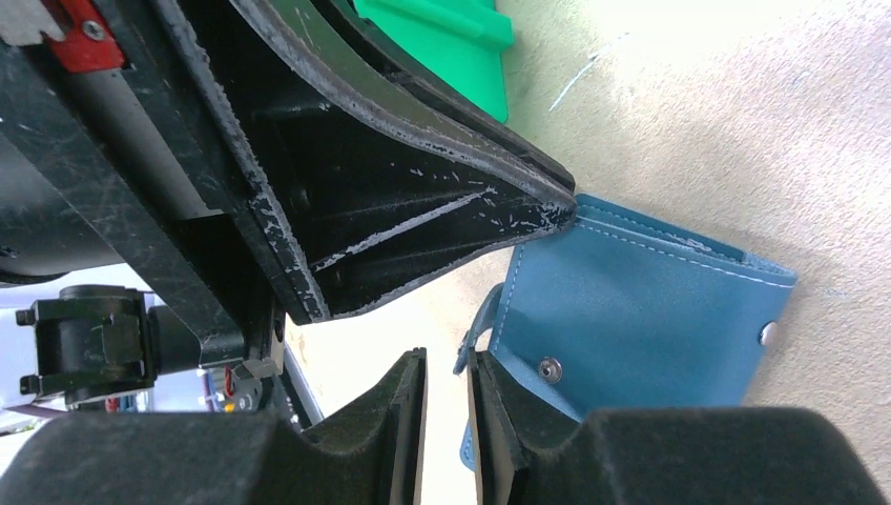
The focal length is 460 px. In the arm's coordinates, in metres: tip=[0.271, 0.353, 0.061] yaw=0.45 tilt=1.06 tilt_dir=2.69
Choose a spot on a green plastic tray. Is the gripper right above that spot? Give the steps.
Green plastic tray: pixel (453, 32)
Where the gripper would land: (448, 339)
Error right in the picture: about -0.013 m
Error up in the picture: about 0.106 m
Picture right, in the arm's axes = (cos(yaw), sin(yaw)) = (cos(0.45), sin(0.45)) = (0.900, 0.435)
Picture up, in the arm's axes = (-sin(yaw), cos(yaw)) = (-0.435, 0.900)
Move = error right * picture right + error up * picture up = -0.013 * (0.900, 0.435) + 0.106 * (-0.435, 0.900) = (-0.058, 0.090) m
Target = tip + move = (0.271, 0.353) + (-0.058, 0.090) = (0.213, 0.443) m
Length of the move = sqrt((-0.058)^2 + 0.090^2) = 0.107 m
Lined up (within 0.02 m)? 0.107 >= 0.02, so no
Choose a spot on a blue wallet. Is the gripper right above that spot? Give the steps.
Blue wallet: pixel (633, 312)
Where the gripper would land: (448, 339)
Error right in the picture: about 0.047 m
Error up in the picture: about 0.010 m
Picture right, in the arm's axes = (cos(yaw), sin(yaw)) = (cos(0.45), sin(0.45)) = (0.900, 0.435)
Picture up, in the arm's axes = (-sin(yaw), cos(yaw)) = (-0.435, 0.900)
Move = error right * picture right + error up * picture up = 0.047 * (0.900, 0.435) + 0.010 * (-0.435, 0.900) = (0.038, 0.029) m
Target = tip + move = (0.271, 0.353) + (0.038, 0.029) = (0.309, 0.382) m
Length of the move = sqrt(0.038^2 + 0.029^2) = 0.048 m
Lined up (within 0.02 m)? 0.048 >= 0.02, so no
